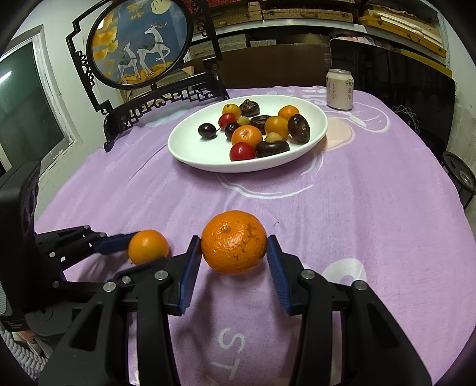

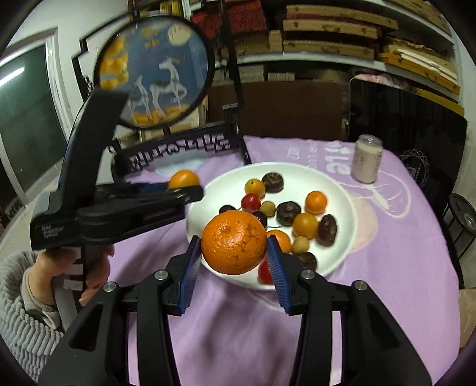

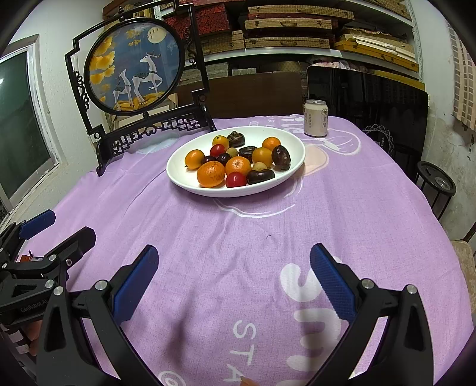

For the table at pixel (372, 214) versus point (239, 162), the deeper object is point (239, 162).
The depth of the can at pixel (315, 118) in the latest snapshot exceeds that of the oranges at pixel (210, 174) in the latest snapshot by 11.7 centimeters.
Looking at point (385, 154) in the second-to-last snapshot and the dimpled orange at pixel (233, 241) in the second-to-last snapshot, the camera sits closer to the dimpled orange at pixel (233, 241) in the second-to-last snapshot.
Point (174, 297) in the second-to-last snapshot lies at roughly 6.5 centimeters from the camera.
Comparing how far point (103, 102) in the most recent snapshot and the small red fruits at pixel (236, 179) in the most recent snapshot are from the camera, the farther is point (103, 102) in the most recent snapshot.
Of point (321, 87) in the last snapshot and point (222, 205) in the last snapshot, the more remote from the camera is point (321, 87) in the last snapshot.
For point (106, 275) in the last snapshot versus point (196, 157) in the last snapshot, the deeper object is point (196, 157) in the last snapshot.
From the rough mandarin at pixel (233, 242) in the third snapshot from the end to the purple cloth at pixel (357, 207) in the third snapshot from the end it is 13.5 centimeters.
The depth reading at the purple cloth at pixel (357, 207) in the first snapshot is 15.6 centimeters.
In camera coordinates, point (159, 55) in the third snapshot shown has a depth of 36.4 centimeters.
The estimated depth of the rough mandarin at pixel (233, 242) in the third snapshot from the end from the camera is 10.7 centimeters.
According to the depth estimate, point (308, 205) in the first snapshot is 17.6 centimeters from the camera.
